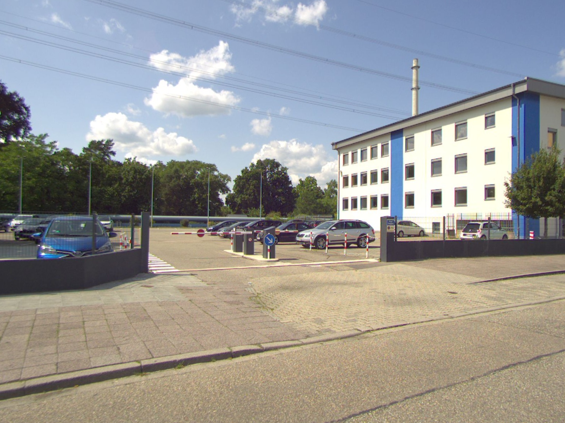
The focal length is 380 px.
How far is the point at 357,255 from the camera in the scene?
15.5 m

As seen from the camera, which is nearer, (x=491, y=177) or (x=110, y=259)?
(x=110, y=259)

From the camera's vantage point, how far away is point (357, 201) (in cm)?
4945

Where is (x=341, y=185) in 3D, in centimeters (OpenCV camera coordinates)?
(832, -352, 5307)

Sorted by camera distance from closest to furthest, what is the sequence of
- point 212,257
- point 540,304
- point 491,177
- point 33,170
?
1. point 540,304
2. point 212,257
3. point 491,177
4. point 33,170

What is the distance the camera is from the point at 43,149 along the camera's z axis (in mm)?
64262

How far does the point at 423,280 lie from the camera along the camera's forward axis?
10.1m

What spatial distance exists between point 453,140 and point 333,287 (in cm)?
3249

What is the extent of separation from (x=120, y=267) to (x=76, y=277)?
1641 mm

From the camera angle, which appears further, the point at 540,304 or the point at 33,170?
the point at 33,170

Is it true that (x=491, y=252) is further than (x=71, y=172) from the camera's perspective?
No

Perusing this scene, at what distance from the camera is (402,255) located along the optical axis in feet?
44.9

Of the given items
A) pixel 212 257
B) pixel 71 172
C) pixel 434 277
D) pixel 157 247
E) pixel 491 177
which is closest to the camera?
pixel 434 277

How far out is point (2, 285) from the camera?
21.5ft

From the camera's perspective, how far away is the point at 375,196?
4630cm

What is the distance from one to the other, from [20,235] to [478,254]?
2666 cm

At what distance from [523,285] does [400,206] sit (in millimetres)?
33582

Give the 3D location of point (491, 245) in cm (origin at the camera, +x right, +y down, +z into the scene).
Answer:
(864, 137, 1574)

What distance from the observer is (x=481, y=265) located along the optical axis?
495 inches

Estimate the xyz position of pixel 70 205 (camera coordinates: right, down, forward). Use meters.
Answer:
(-38.72, -1.13, 67.87)

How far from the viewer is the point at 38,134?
69.2m

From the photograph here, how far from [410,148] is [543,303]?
35.7 m

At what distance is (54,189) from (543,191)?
68756 mm
